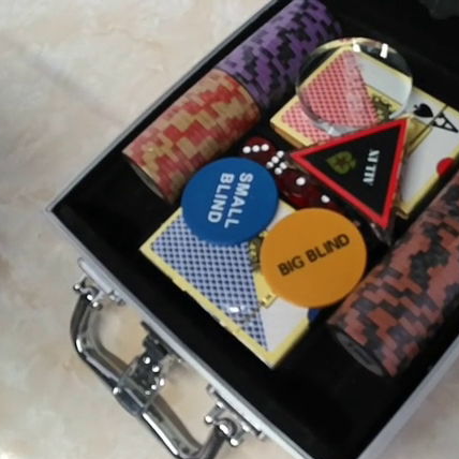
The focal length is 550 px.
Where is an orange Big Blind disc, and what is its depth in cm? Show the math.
Position in the image: (313, 254)
Endpoints: (267, 281), (361, 234)
Apparent size = √((361 - 267)² + (281 - 234)²) = 105 px
Actual size ≈ 4.8 cm
Distance from the camera = focal length · actual size / apparent size = 550 · 4.8 / 105 = 25.1 cm
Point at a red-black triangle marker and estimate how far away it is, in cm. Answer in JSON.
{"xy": [356, 165], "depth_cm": 25.6}
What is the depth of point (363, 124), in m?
0.27
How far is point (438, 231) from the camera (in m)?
0.23
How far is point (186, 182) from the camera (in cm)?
27.7
